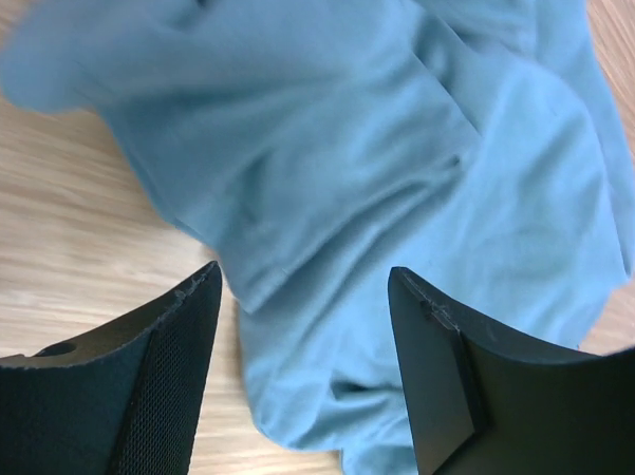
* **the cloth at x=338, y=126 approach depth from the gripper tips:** 46 millimetres
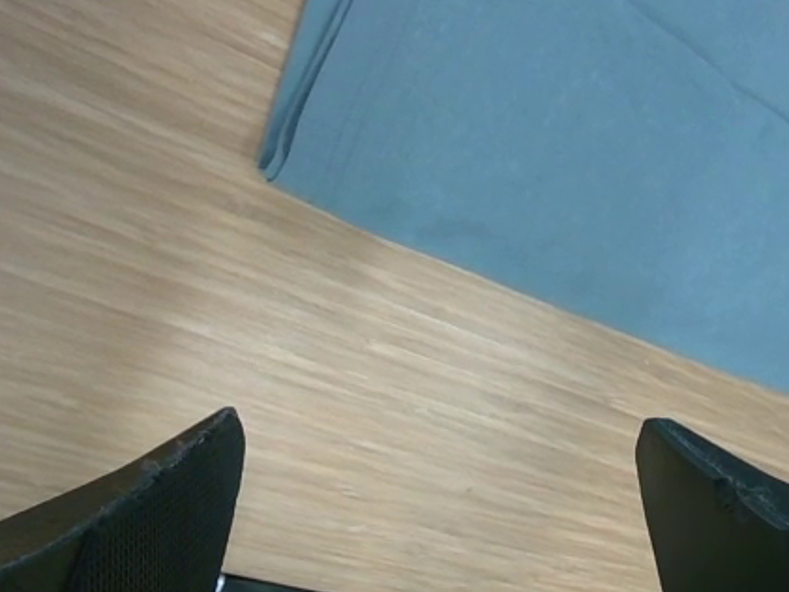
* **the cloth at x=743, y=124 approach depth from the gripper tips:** 216 millimetres
